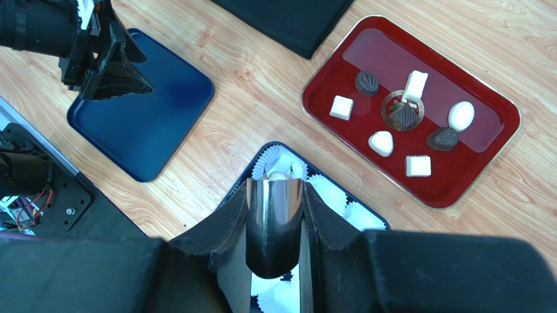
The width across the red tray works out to 162 millimetres.
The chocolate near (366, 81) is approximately 36 millimetres in width.
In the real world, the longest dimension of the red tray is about 241 millimetres.
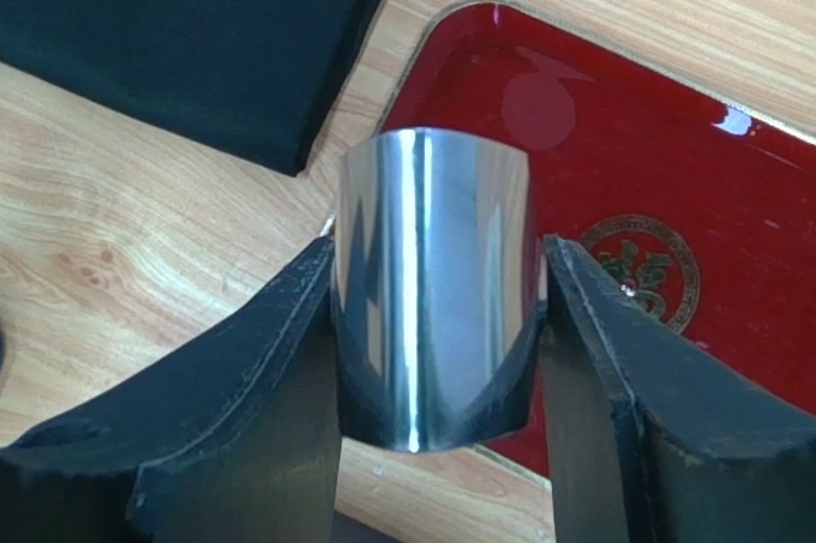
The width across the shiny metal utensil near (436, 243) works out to 28 millimetres.
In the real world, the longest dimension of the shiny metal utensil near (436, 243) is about 41 millimetres.
